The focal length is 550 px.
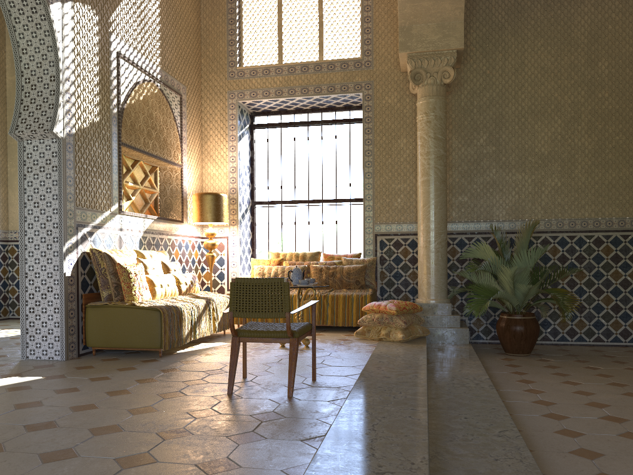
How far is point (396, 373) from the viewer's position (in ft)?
21.7

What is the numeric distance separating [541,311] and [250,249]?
6622mm

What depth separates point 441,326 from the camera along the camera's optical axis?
10437 millimetres

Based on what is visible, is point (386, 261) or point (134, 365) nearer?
point (134, 365)

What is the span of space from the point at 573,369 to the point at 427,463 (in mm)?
5982

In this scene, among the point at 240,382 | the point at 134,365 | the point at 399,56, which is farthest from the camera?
the point at 399,56

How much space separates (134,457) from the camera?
150 inches

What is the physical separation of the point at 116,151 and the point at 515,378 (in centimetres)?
719

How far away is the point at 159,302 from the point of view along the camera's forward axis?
8.30 m

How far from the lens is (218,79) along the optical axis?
41.7 feet

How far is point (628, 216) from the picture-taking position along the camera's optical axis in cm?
1095

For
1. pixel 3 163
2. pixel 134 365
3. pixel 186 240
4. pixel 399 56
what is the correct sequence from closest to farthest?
pixel 134 365, pixel 399 56, pixel 186 240, pixel 3 163

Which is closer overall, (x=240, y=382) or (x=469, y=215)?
(x=240, y=382)

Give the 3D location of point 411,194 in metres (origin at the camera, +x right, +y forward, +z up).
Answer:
(2.00, 11.78, 0.89)

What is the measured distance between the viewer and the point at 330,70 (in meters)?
12.2

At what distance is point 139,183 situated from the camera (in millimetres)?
10388

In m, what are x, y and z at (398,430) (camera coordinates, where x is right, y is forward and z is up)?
(0.66, 4.39, -1.56)

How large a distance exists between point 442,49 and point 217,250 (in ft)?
20.7

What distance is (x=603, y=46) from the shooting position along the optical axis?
11.2m

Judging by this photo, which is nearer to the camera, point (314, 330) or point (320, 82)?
point (314, 330)

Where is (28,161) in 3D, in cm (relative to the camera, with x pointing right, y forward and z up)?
(-406, 786, 106)

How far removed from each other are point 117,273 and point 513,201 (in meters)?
7.78

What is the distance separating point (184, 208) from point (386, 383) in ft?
23.1
